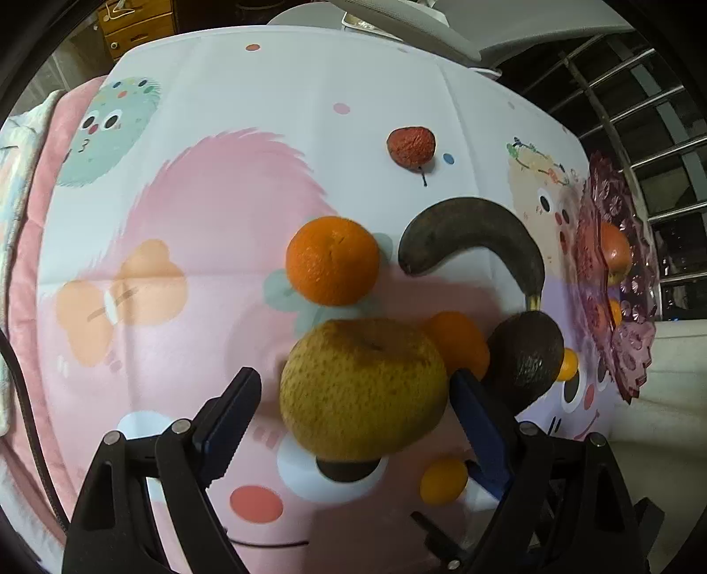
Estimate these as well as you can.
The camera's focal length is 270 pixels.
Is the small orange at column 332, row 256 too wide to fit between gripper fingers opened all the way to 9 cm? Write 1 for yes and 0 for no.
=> 0
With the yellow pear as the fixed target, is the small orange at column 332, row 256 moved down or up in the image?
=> down
